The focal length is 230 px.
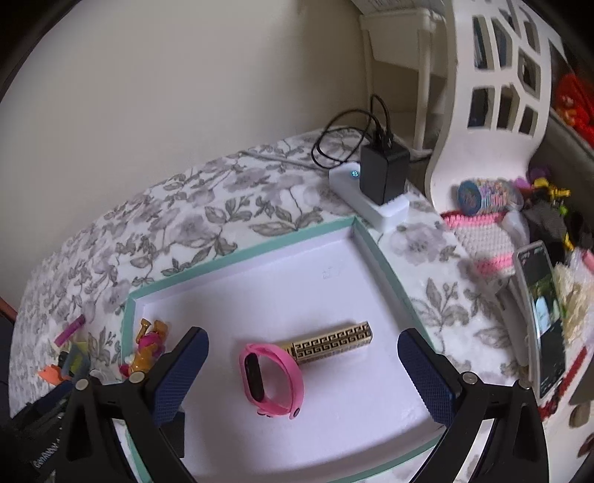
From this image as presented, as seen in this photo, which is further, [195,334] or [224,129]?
[224,129]

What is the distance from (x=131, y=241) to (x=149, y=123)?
0.267 metres

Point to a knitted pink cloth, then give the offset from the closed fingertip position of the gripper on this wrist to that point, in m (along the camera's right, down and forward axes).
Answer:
[486,237], offset (0.269, -0.072, 0.122)

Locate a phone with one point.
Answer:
(542, 315)

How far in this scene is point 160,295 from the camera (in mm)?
241

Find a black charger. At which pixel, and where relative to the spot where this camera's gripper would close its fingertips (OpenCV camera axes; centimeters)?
(382, 168), offset (8.1, -13.0, 7.7)

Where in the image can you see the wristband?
[269, 375]

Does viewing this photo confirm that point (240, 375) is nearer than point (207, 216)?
Yes

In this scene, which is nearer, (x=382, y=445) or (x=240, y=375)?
(x=382, y=445)

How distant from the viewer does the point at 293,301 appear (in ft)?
0.738

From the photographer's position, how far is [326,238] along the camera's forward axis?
25.3 centimetres

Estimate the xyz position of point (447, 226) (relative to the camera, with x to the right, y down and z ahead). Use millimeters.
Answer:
(193, -47, 255)

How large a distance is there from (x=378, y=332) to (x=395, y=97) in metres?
0.563

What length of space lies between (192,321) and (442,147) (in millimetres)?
365

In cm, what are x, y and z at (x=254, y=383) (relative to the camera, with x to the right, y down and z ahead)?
(-3.8, 9.9, 16.5)

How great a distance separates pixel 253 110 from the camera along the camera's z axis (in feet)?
1.344

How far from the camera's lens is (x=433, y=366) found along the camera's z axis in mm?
70

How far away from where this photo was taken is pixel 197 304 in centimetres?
23.6

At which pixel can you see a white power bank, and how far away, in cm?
(385,217), 24.3 cm

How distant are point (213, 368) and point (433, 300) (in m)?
0.230

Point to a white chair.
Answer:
(489, 96)

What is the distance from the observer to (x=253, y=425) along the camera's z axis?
0.159 m

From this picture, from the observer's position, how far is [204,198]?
357 millimetres
